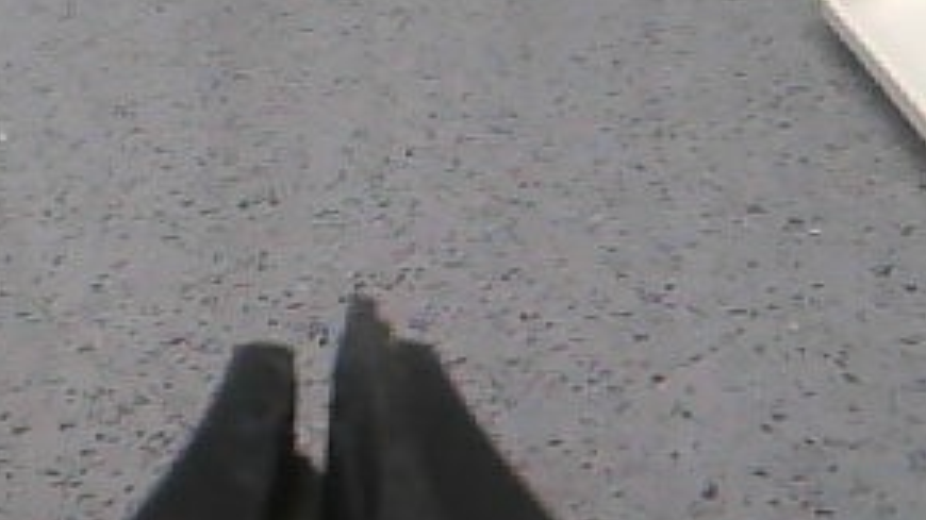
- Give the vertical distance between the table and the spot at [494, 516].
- 101 mm
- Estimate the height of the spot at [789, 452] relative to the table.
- 0 mm
